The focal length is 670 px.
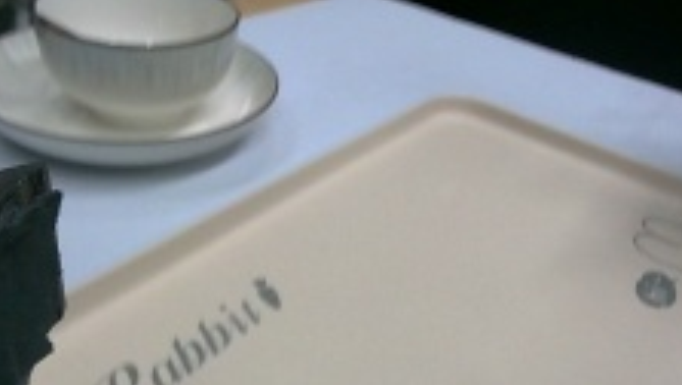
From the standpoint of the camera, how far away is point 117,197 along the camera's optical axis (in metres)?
0.337

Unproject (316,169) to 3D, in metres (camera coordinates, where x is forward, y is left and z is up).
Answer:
(0.369, 0.014, 0.013)

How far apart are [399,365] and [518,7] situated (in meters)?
1.135

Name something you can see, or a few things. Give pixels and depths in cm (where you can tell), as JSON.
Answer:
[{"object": "bowl", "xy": [136, 44]}, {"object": "tray", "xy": [438, 307], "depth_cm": 29.9}]

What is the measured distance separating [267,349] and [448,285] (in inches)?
3.74

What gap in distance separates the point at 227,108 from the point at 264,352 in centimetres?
19.3

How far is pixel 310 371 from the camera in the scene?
10.07 inches

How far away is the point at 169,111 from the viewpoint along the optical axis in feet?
1.211

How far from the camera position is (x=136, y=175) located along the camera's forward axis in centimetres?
35.7

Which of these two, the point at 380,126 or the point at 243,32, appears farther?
the point at 243,32

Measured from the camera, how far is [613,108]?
1.753 ft

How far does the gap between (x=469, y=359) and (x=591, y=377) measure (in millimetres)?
51

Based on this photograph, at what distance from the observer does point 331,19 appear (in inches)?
24.89

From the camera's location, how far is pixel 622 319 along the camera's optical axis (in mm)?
312

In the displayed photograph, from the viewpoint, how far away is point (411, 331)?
0.932 feet

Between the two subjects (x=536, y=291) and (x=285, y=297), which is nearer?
(x=285, y=297)

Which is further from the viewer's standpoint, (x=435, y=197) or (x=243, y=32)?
(x=243, y=32)

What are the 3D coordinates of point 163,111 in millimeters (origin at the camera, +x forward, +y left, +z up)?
(366, 99, 45)
